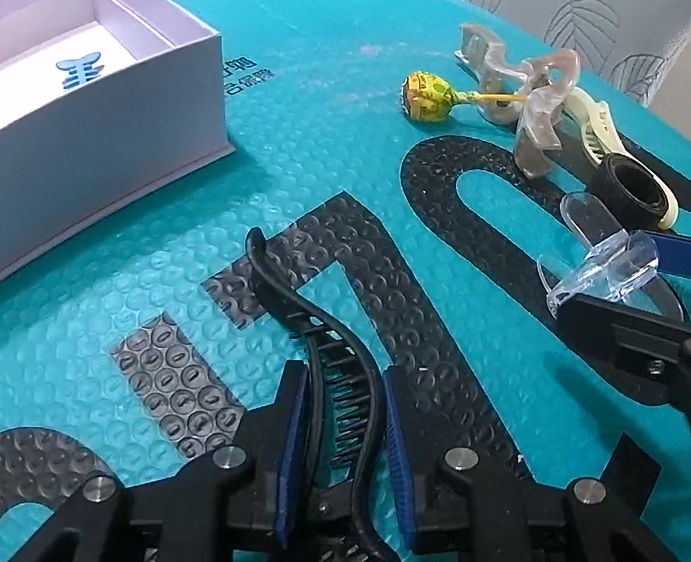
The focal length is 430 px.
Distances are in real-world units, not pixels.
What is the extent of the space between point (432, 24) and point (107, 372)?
31.6 centimetres

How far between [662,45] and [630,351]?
41.6cm

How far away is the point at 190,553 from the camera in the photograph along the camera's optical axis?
54 millimetres

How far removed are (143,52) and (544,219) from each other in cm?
23.1

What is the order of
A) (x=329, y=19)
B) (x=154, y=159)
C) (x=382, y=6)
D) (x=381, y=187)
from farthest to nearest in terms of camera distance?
(x=382, y=6)
(x=329, y=19)
(x=381, y=187)
(x=154, y=159)

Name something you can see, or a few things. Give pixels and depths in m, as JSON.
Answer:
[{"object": "open white box", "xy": [15, 157], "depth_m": 0.105}, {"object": "black hair clip", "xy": [321, 351], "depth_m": 0.130}]

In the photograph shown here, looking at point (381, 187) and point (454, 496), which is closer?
point (454, 496)

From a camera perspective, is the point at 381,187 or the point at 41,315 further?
the point at 381,187

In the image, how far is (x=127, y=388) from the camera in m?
0.118

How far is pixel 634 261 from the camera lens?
0.419ft

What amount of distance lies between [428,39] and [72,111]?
0.249 meters

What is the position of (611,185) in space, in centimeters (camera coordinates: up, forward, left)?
(4.3, 16.9, -12.5)

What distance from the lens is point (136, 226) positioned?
5.91 inches

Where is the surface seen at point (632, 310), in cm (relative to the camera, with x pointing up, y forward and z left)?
(-0.9, 10.5, -8.4)

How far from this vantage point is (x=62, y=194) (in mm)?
129

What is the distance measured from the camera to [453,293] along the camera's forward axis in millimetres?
153

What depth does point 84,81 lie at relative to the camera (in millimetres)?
185

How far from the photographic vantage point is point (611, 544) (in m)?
0.053
